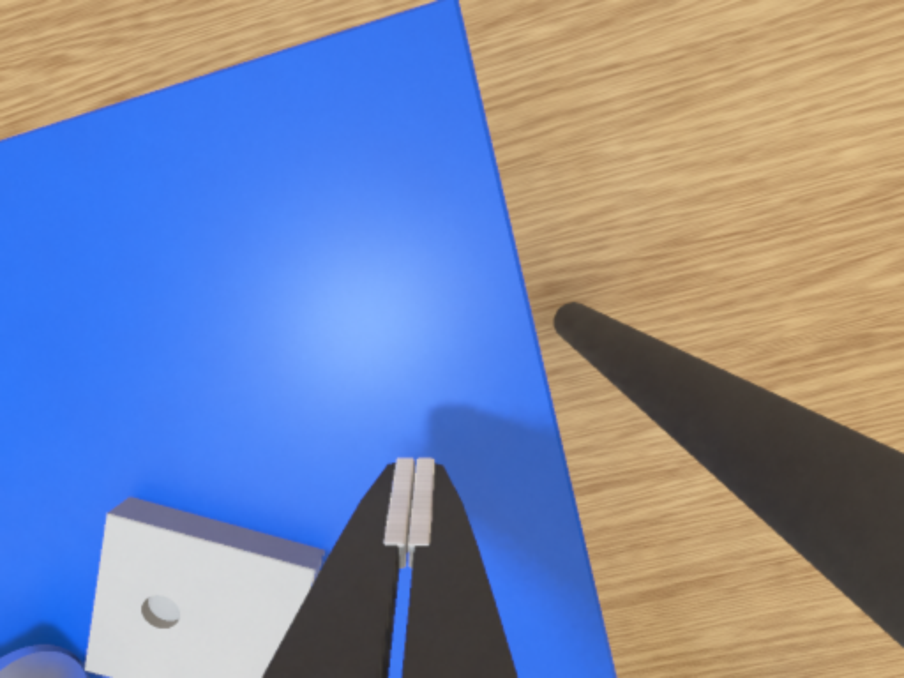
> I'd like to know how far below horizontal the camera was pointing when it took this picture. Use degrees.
78
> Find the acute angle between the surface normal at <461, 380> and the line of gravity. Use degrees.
0
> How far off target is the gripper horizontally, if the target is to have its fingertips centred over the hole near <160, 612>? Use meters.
0.14
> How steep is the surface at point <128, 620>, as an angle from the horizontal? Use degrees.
0
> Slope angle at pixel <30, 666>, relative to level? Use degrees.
90
